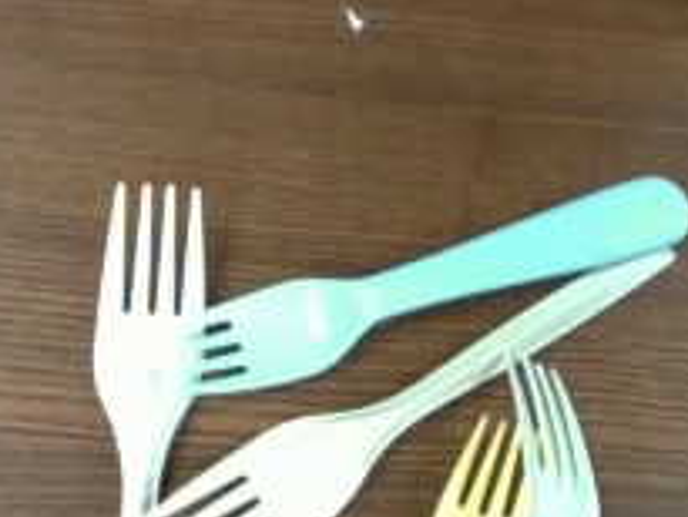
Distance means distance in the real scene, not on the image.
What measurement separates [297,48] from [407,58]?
33 millimetres

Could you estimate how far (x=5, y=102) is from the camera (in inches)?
11.71

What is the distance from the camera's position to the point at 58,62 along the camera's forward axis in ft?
0.994

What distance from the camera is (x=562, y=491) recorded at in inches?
11.20

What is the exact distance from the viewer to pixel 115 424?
27.4cm

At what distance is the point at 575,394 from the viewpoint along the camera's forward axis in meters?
0.296

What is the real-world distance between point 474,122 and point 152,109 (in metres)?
0.091

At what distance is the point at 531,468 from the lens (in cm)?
28.5

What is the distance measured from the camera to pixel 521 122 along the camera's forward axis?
0.319 metres

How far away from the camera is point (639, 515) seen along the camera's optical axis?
28.8cm

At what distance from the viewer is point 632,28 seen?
334mm

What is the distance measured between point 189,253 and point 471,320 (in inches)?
3.05

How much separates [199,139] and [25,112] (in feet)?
0.151

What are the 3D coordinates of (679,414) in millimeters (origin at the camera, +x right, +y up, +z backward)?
(94, -43, -298)

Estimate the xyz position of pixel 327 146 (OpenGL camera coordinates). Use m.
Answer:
(-0.004, 0.032, -0.307)

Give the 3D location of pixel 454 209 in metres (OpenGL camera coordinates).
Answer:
(0.032, 0.014, -0.307)
